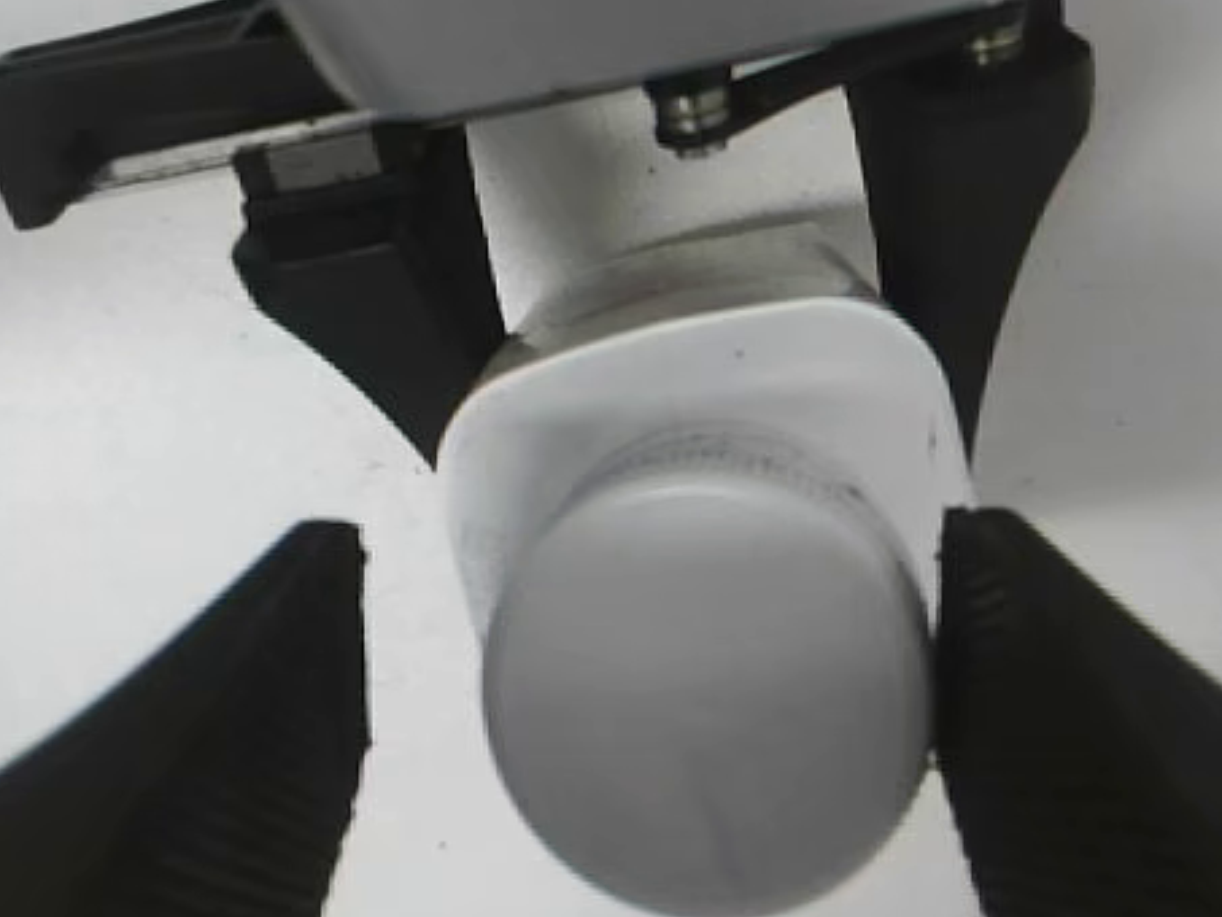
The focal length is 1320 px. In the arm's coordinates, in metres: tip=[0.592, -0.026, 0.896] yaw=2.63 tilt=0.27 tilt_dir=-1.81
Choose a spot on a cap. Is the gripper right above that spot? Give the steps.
Cap: at (697, 729)
Going straight down, the gripper lands at: (652, 617)
Offset right in the image: about 0.004 m
Offset up in the image: about -0.006 m
Image right, in the arm's axes = (cos(yaw), sin(yaw)) = (cos(2.63), sin(2.63)) = (-0.872, 0.490)
Image up, in the arm's axes = (-sin(yaw), cos(yaw)) = (-0.490, -0.872)
Move = offset right * image right + offset up * image up = 0.004 * (-0.872, 0.490) + (-0.006) * (-0.490, -0.872) = (-0.001, 0.007) m
Goal = tip + move = (0.592, -0.026) + (-0.001, 0.007) = (0.591, -0.019) m
Distance to move = sqrt((-0.001)^2 + 0.007^2) = 0.007 m
Lined up (within 0.02 m)? 0.007 < 0.02, so yes
